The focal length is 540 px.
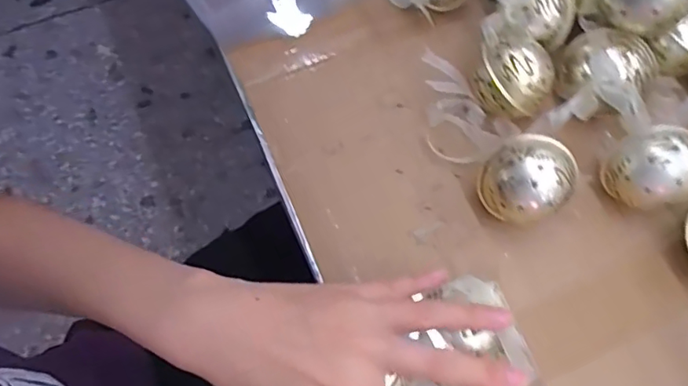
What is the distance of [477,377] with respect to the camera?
0.881ft

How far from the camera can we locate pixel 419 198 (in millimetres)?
374

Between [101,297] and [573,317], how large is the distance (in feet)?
0.927

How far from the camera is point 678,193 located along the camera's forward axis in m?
0.340

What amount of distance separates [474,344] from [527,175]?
4.21 inches

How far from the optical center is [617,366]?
336 mm

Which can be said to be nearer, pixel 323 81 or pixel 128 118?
pixel 323 81

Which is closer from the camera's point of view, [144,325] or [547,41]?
[144,325]

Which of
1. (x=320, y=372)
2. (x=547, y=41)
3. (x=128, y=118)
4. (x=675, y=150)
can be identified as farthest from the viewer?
(x=128, y=118)

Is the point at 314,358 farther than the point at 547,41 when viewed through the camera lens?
No

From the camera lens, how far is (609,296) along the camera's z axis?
0.348 metres

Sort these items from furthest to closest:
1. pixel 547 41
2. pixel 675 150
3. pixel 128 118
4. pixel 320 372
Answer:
pixel 128 118
pixel 547 41
pixel 675 150
pixel 320 372

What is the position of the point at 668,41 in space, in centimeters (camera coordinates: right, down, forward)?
(23.1, -10.7, 38.3)

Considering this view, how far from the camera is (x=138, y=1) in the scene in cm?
140.6

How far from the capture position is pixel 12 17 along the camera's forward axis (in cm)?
140.0

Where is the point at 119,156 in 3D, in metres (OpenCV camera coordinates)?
(-0.519, -0.085, 1.248)

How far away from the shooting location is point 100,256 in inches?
12.33

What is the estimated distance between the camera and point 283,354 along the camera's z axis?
0.852 feet

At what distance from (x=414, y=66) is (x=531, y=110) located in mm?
93

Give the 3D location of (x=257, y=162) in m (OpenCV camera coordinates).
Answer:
(-0.203, -0.071, 1.264)

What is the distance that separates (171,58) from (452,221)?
1130mm

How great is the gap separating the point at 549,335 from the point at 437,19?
0.247 meters

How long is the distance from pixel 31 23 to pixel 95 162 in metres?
0.460
